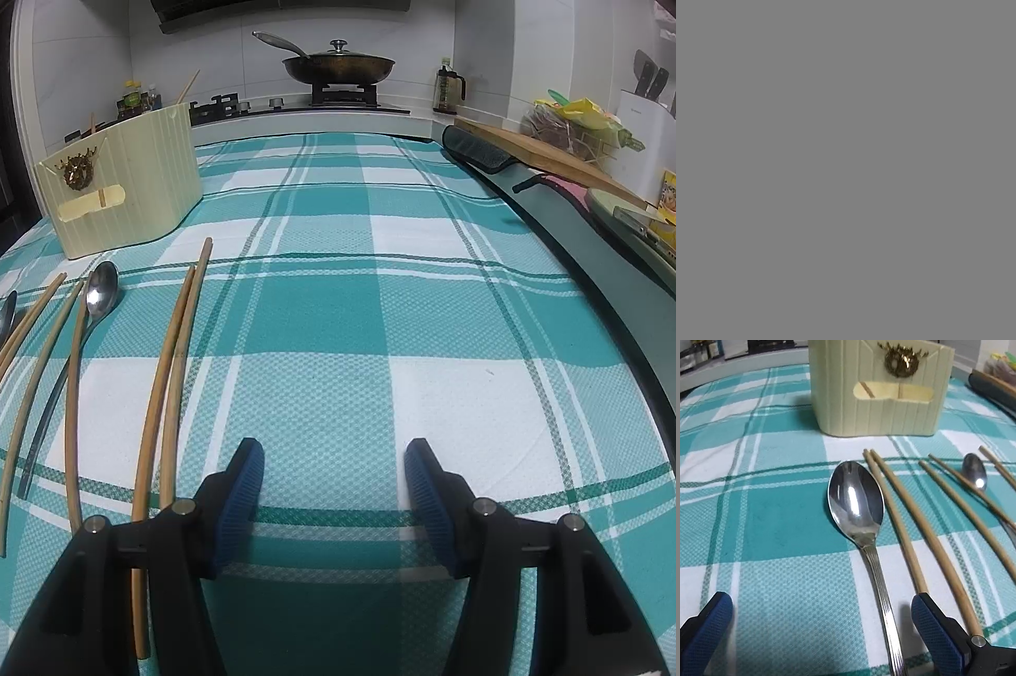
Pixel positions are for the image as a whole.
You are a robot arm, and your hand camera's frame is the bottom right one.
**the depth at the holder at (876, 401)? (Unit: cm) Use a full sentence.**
From the viewpoint of this photo, the holder at (876, 401) is 21.5 centimeters away.

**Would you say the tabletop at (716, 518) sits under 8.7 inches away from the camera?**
Yes

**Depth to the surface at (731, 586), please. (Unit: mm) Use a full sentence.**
The z-distance from the camera to the surface at (731, 586) is 116 millimeters.

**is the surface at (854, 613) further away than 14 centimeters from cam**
No

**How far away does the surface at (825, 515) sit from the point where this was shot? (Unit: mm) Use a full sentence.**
The z-distance from the camera to the surface at (825, 515) is 162 millimeters.

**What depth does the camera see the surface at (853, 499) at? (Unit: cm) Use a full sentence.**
From the lens, the surface at (853, 499) is about 15.0 centimeters away.

